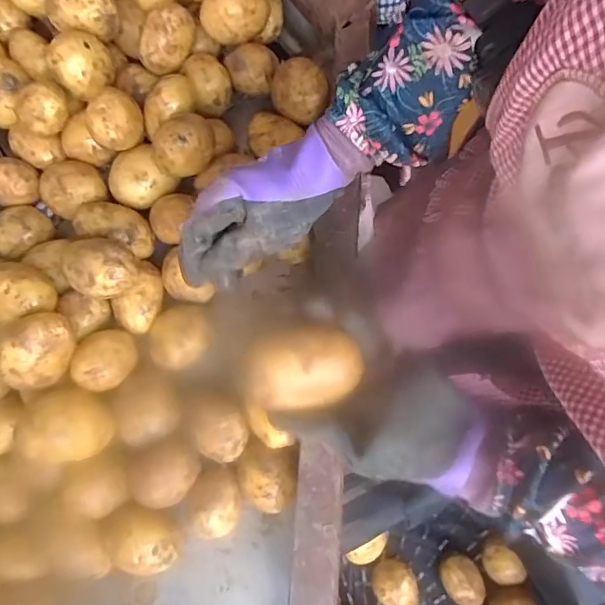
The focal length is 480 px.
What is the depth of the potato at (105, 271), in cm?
43.8
